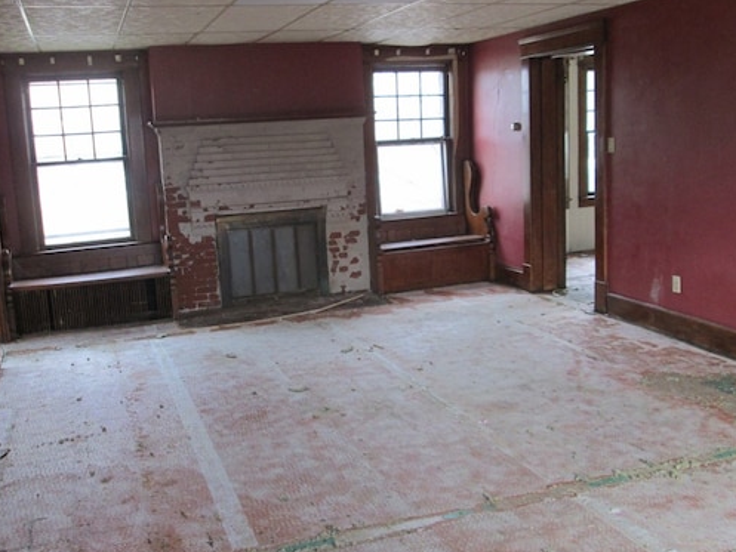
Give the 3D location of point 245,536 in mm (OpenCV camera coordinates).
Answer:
(-490, 1034, 2907)

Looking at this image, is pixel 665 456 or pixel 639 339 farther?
pixel 639 339

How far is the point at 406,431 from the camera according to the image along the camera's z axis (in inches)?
153

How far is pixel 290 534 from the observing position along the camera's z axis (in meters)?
2.92

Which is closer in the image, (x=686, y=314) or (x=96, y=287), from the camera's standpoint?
(x=686, y=314)

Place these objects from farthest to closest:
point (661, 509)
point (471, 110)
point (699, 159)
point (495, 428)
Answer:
point (471, 110) → point (699, 159) → point (495, 428) → point (661, 509)

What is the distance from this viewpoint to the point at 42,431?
401 centimetres

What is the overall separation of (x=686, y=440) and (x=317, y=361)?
2437 mm

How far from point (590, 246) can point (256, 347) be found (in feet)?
16.0

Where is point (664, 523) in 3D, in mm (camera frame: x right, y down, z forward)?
(1161, 970, 2940)

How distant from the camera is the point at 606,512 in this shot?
3.02 meters

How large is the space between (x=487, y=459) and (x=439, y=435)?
36 cm

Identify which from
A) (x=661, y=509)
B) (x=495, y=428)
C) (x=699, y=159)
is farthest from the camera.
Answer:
(x=699, y=159)

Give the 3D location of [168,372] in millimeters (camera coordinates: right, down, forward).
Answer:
(-1384, 665, 5010)

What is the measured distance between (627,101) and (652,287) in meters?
1.42

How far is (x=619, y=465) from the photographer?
341 centimetres

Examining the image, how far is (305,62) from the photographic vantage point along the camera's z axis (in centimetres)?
663

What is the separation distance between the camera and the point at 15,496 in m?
3.26

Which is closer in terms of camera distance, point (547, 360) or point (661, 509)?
point (661, 509)

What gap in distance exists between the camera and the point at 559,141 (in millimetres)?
6792

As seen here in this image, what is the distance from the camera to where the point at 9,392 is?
183 inches

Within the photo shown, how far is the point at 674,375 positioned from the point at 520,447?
4.92 ft

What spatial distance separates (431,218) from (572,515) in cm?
488
